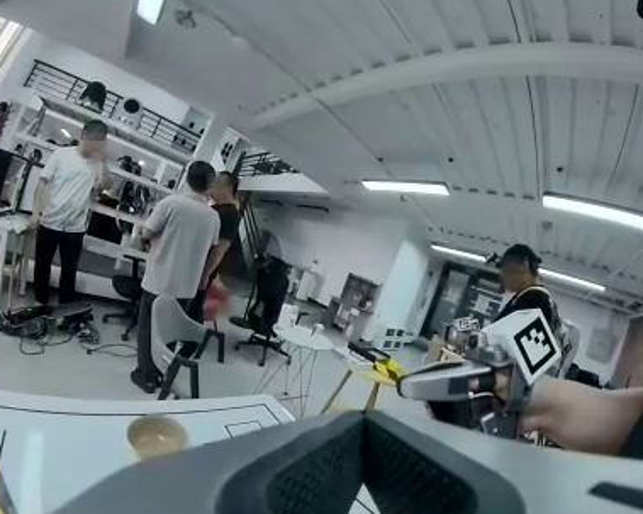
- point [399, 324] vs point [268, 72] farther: point [399, 324]
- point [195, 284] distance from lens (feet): 6
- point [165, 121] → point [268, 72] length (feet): 21
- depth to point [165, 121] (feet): 23
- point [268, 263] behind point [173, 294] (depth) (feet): 4
